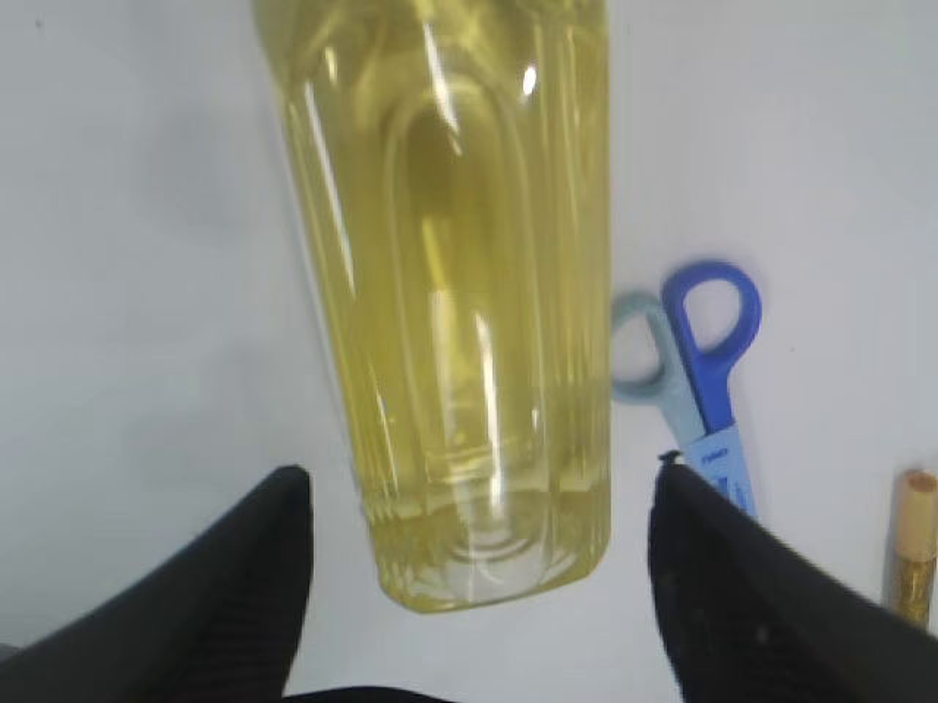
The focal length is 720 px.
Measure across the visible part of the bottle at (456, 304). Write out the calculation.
Actual span ≈ 7.8 cm
Edge pixels: (324, 306), (607, 303)
Span in pixels = √((607 − 324)² + (306 − 303)²) = 283 px
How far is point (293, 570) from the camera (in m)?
0.107
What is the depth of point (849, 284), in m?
0.217
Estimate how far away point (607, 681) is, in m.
0.287
